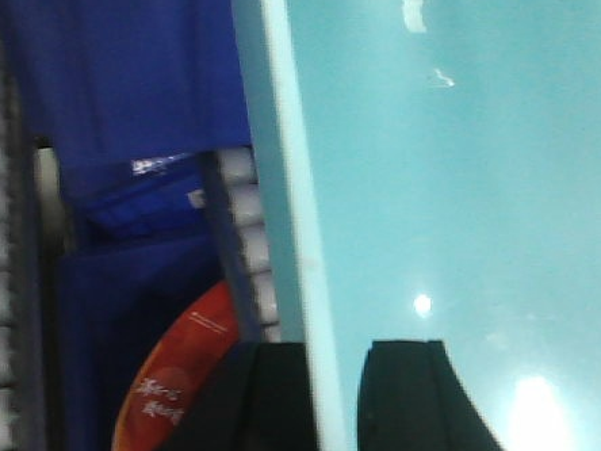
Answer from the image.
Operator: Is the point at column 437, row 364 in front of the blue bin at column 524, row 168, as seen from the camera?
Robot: yes
